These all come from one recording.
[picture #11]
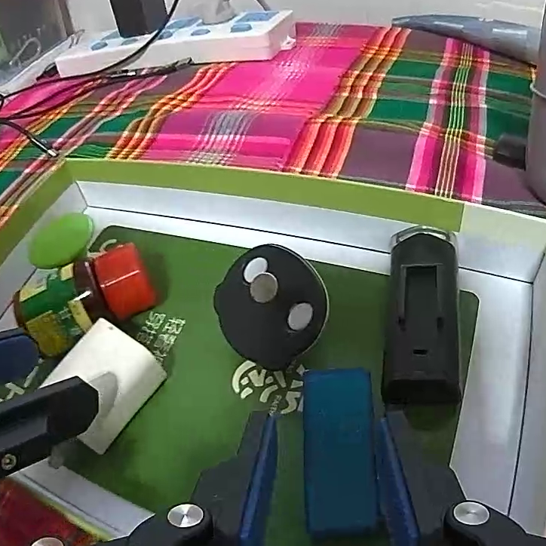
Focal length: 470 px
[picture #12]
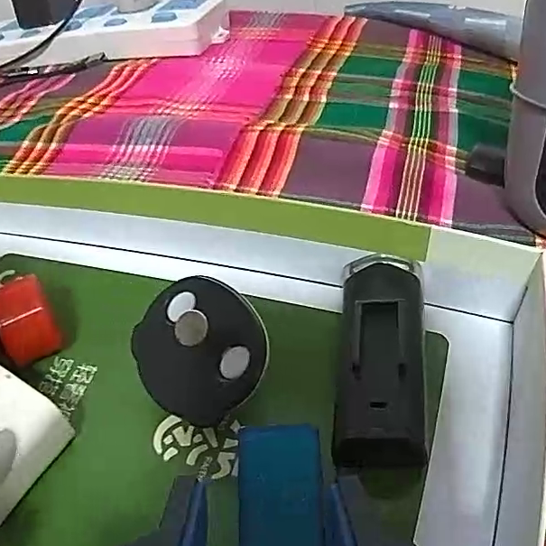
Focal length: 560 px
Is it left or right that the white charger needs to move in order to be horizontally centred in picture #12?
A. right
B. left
A
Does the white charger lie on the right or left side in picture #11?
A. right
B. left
B
